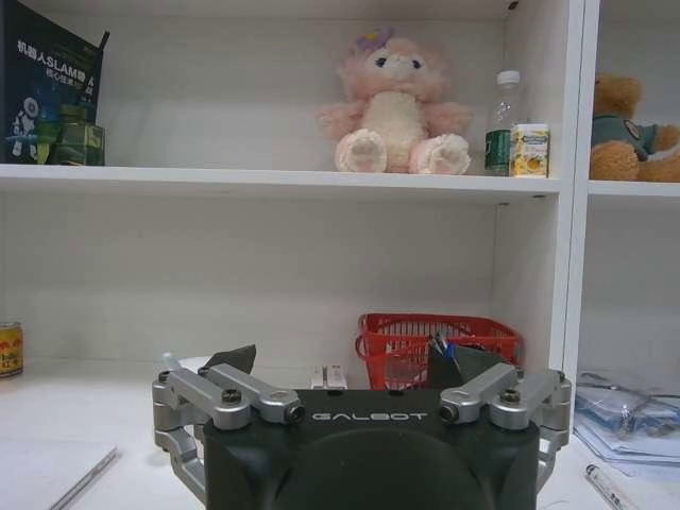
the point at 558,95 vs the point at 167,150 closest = point at 558,95
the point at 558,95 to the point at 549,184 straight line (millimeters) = 126
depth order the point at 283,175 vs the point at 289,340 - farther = point at 289,340
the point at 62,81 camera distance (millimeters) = 721
